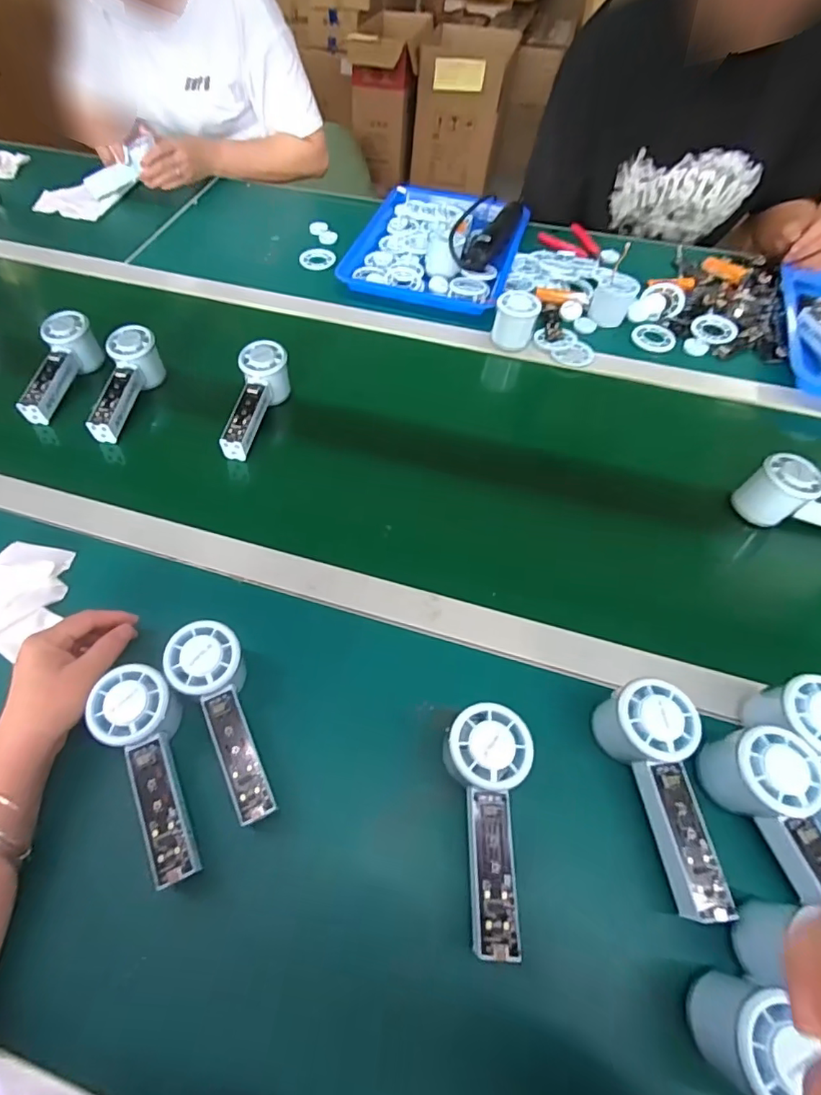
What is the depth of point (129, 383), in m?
0.627
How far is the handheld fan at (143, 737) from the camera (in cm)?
38.3
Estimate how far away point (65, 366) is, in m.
0.642
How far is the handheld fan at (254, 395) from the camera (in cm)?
63.5
